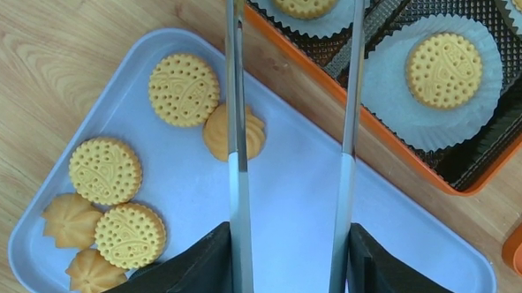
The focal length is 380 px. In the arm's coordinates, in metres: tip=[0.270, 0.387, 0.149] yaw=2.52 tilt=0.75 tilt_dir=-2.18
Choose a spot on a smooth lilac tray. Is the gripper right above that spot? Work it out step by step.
Smooth lilac tray: pixel (292, 169)
Going straight down, the gripper lands at: (300, 189)
Offset right in the image ≈ -0.005 m
Offset up in the image ≈ 0.015 m
Image right, in the arm's axes = (cos(yaw), sin(yaw)) = (cos(2.52), sin(2.52)) = (-0.813, 0.582)
Image up, in the arm's axes = (-sin(yaw), cos(yaw)) = (-0.582, -0.813)
Move = offset right × image right + offset up × image up = -0.005 × (-0.813, 0.582) + 0.015 × (-0.582, -0.813) = (-0.005, -0.015) m
New position = tip + move = (0.270, 0.387) + (-0.005, -0.015) = (0.265, 0.372) m
Distance to move = √((-0.005)² + (-0.015)²) = 0.016 m
Lined up (within 0.02 m)? 0.016 < 0.02, so yes
